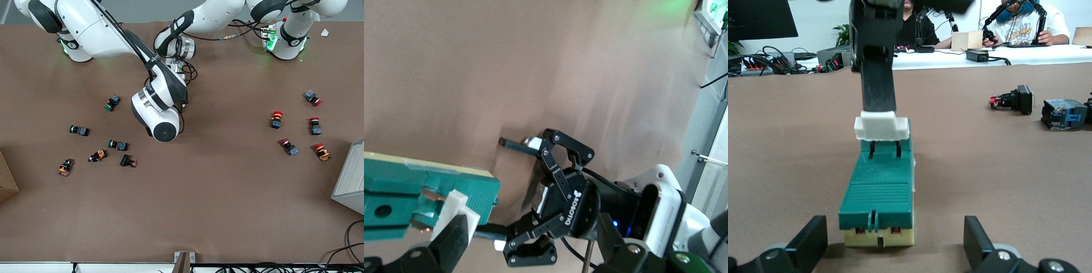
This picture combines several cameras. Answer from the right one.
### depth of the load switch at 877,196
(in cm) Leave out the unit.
14.2

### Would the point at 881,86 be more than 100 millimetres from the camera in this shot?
Yes.

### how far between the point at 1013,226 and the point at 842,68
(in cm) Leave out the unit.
74.9

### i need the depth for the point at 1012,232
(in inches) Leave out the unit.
6.0

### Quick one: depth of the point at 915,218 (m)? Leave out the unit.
0.166

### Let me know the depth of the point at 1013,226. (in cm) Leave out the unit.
15.6

